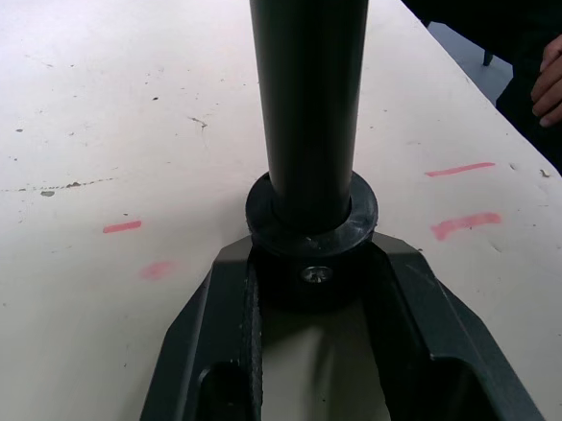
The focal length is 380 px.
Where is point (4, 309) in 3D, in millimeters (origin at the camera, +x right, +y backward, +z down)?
(-72, -95, 26)

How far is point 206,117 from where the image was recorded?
0.141 meters

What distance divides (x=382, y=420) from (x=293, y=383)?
0.065 feet

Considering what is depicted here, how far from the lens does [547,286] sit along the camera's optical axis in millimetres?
98

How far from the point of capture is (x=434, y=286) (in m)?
0.069

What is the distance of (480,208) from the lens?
11.3cm

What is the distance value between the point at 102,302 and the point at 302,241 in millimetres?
57

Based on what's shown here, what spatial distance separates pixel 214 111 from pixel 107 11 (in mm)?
106

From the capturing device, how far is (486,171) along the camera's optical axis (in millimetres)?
123

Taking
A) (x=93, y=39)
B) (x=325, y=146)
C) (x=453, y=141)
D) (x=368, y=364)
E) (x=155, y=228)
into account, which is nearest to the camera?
(x=325, y=146)

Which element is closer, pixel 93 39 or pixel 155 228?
pixel 155 228

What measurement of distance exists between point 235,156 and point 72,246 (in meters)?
0.058

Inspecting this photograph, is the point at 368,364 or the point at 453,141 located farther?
the point at 453,141

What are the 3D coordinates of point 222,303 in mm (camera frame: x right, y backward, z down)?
(-11, -67, 17)

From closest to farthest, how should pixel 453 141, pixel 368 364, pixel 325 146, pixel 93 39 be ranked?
pixel 325 146 → pixel 368 364 → pixel 453 141 → pixel 93 39

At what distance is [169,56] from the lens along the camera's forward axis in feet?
0.548

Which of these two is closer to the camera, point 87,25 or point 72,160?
point 72,160

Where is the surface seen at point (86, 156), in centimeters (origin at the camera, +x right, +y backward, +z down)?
(-6.8, -13.0, -1.9)

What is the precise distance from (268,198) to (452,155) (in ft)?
0.249

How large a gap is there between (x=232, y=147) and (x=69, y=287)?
67 millimetres

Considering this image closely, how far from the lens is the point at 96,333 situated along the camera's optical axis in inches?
3.57

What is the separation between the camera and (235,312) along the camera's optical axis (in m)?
0.065

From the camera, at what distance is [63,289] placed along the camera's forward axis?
9.8 centimetres
